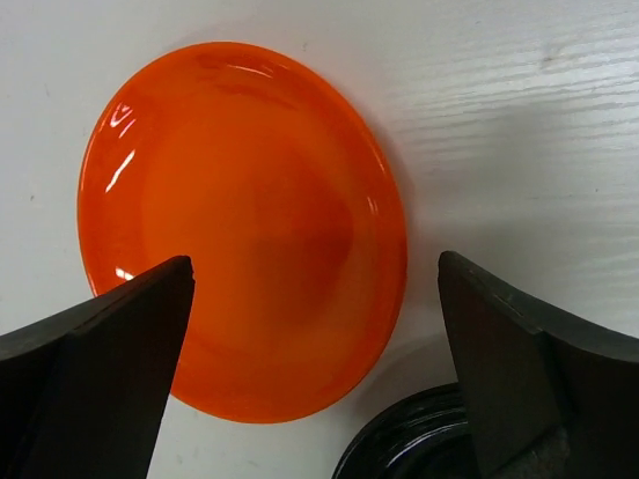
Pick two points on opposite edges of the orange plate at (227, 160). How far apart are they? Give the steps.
Actual size ≈ 14.9 cm
Opposite edges: (129, 81), (362, 376)
Apparent size = sqrt((362 - 129)^2 + (376 - 81)^2) = 376 px
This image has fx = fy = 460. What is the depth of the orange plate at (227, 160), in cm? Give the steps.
Depth = focal length * actual size / apparent size = 460 * 14.9 / 376 = 18.2 cm
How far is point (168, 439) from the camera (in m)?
0.227
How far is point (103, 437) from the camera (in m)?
0.090
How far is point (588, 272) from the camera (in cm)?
14.6
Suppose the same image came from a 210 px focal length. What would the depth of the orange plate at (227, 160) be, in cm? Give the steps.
Depth = focal length * actual size / apparent size = 210 * 14.9 / 376 = 8.3 cm
